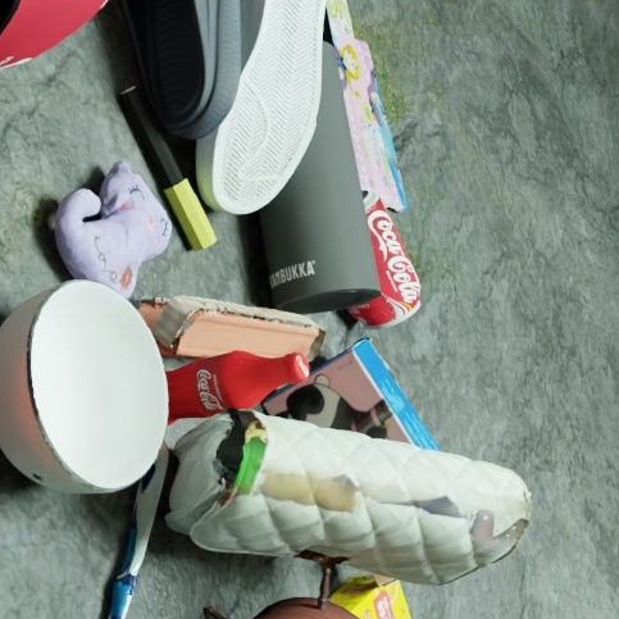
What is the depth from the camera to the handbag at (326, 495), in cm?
71.2
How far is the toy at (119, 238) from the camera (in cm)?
74.5
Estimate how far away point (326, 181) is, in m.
0.88
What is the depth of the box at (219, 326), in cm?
81.6
